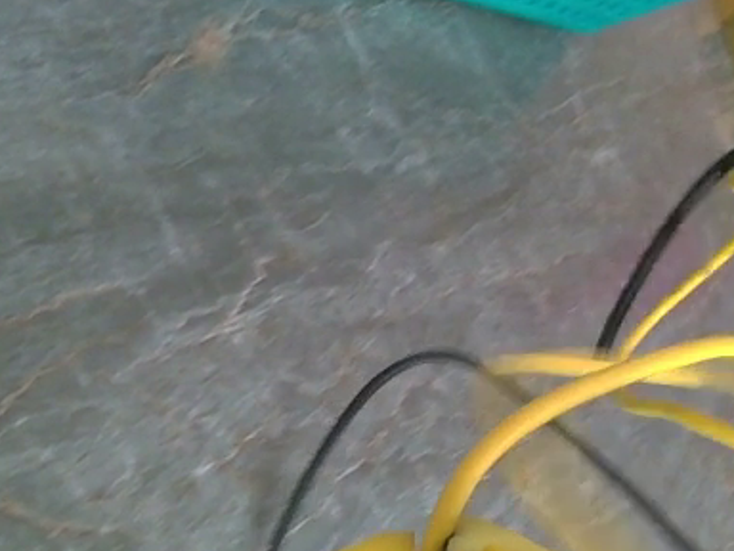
1. Depth to the surface at [413, 4], please. No need to be exact.
Approximately 0.31m
2. What distance separates the surface at [343, 450] from the surface at [373, 326]? No need to be exact.
Approximately 0.04m
3. Tell me if the surface at [652, 150] is beyond 0.9m from the camera. Return a boolean.
False
4. Let me know the depth of the surface at [373, 326]. No need to be exact.
Approximately 0.24m
5. Give an estimate of the distance between the surface at [304, 75] and the surface at [161, 194]. No need to be exact.
Approximately 0.07m
6. Looking from the camera, how much further away is the surface at [304, 75] than the surface at [39, 412]? No need to be exact.
Approximately 0.09m
7. Give an estimate of the distance between the surface at [652, 150] and the surface at [39, 412]. No need to be exact.
Approximately 0.33m
